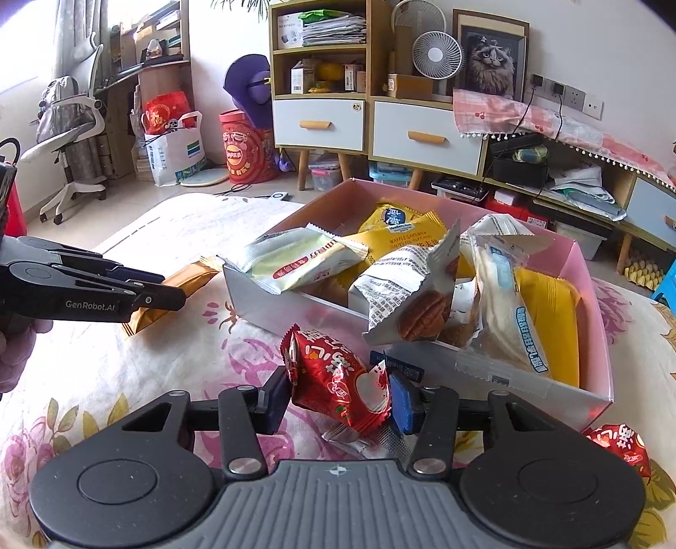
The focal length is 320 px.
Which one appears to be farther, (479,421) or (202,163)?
(202,163)

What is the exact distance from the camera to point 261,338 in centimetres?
21.2

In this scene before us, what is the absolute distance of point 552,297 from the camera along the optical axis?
0.573ft

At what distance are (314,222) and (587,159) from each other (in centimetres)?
103.7

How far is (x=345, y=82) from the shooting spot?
105.1 cm

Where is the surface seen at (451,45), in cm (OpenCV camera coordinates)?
(37.2, -77.4, 79.3)

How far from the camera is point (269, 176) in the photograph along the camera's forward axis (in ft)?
4.56

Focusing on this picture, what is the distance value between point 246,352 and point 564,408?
0.654 ft

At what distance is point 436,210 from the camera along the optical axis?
0.30 meters

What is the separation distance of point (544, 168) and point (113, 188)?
7.495 ft

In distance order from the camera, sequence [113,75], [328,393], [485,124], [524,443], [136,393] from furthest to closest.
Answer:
[113,75] → [485,124] → [136,393] → [328,393] → [524,443]

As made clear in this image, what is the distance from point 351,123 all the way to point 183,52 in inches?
50.29

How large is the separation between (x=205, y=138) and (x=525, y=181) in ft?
5.25

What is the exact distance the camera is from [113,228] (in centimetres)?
115.7

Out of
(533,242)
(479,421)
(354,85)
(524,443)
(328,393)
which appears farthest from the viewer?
(354,85)

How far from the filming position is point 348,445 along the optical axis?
0.14m

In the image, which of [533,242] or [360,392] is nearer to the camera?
[360,392]

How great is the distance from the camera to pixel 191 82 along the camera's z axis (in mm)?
1441

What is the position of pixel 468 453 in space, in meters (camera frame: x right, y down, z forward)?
(0.070, 0.094, 0.137)

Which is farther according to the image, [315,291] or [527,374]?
[315,291]

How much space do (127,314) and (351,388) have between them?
0.434 feet

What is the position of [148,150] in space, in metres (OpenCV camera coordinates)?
(-1.017, -0.688, 1.384)

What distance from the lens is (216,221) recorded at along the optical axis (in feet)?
1.20
